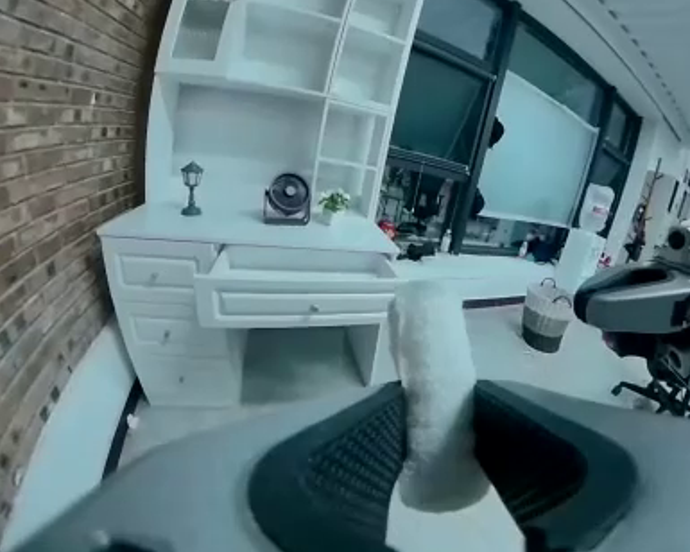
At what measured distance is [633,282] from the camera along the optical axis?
142 millimetres

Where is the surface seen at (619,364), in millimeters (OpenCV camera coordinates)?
(2028, 771, 1351)

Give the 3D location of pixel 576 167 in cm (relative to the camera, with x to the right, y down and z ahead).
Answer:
(239.1, -116.6, 203.0)

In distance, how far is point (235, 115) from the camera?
3.902 feet

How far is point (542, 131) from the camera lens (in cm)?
180.8

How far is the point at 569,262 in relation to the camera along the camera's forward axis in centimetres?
198.4

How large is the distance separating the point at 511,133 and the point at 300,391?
242.1 centimetres

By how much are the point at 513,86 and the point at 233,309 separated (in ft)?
8.04

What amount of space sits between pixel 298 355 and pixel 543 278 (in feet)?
7.43

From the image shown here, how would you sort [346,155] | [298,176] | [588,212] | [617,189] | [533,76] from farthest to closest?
[617,189] → [588,212] → [533,76] → [346,155] → [298,176]

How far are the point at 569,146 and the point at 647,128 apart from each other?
1.61 m

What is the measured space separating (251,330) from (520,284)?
2189 millimetres

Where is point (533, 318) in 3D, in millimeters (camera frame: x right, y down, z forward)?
(1300, 331, 1595)

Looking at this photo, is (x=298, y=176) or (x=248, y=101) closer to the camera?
(x=298, y=176)

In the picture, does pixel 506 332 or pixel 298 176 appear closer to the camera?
pixel 298 176

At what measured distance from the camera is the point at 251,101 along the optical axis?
46.08 inches

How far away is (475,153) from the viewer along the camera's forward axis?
1.75m

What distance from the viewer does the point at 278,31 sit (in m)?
1.01

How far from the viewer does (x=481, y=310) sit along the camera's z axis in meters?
2.06

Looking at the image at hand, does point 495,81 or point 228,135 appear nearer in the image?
point 228,135

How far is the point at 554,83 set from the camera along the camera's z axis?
1.61 meters

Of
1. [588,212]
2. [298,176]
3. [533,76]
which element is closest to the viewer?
[298,176]

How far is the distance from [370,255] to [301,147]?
70.7 cm
